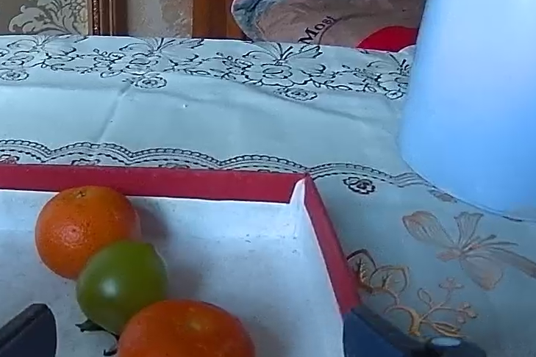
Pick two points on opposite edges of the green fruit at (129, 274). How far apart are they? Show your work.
True span: about 3.4 cm
Edge pixels: (83, 311), (157, 254)
Apparent span = sqrt((157 - 83)^2 + (311 - 254)^2) = 93 px
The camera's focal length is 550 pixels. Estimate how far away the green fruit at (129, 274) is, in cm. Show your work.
Depth = focal length * true span / apparent span = 550 * 3.4 / 93 = 20.1 cm
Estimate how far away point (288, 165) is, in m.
0.325
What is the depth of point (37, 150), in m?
0.336
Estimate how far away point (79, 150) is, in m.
0.336
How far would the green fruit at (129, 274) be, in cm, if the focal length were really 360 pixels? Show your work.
Depth = focal length * true span / apparent span = 360 * 3.4 / 93 = 13.2 cm
